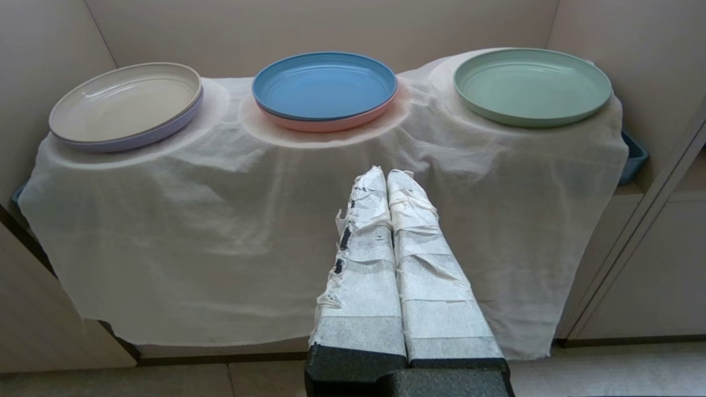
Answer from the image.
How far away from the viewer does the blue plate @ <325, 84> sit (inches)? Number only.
21.5
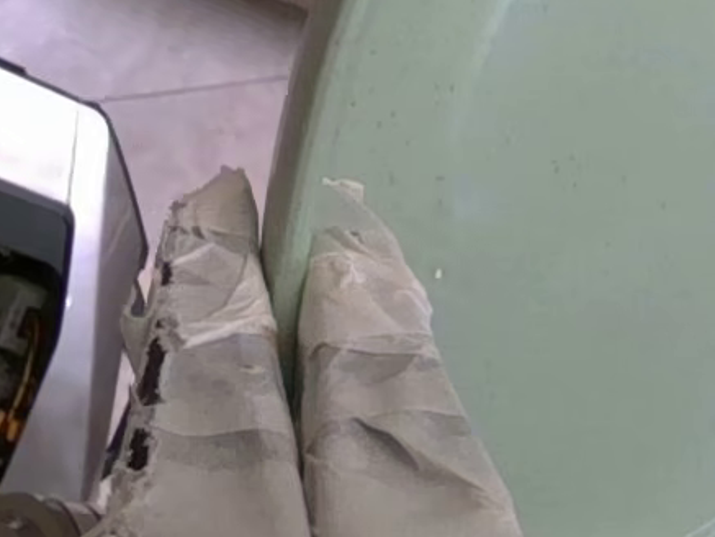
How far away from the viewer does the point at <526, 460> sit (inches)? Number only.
6.9
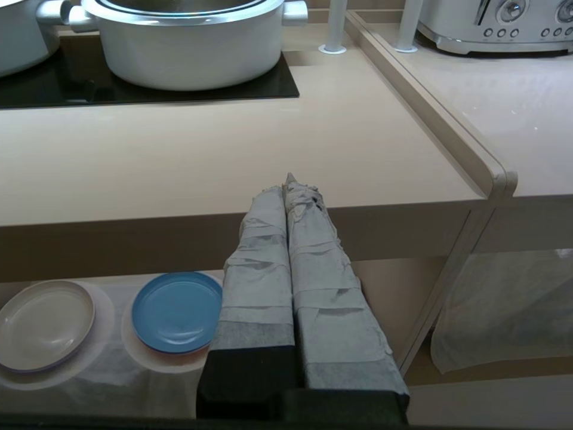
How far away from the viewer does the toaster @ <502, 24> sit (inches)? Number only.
28.8
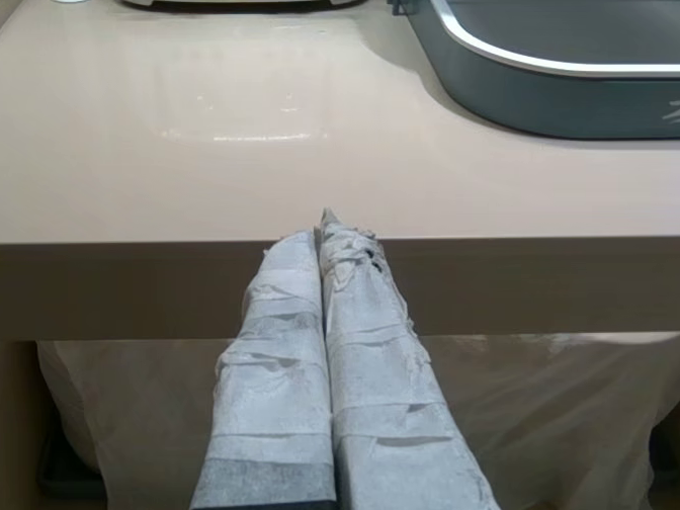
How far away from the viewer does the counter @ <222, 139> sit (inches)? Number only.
20.1
